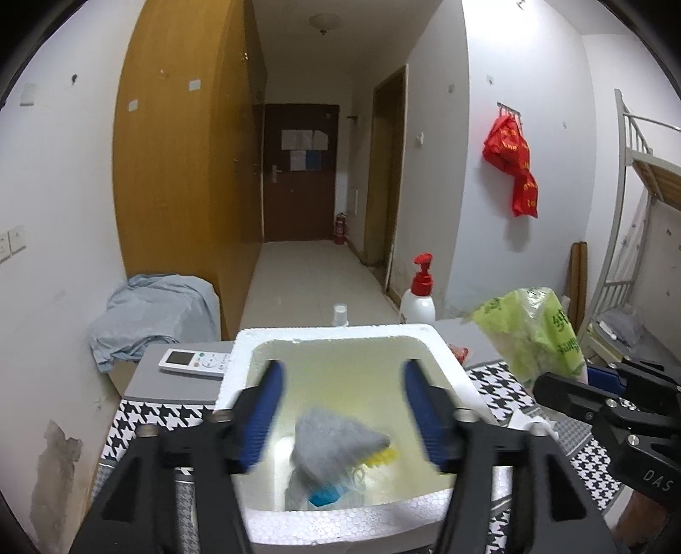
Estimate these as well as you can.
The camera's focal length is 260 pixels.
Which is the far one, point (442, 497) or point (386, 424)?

Point (386, 424).

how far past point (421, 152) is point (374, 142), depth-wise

About 82cm.

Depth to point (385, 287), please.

About 233cm.

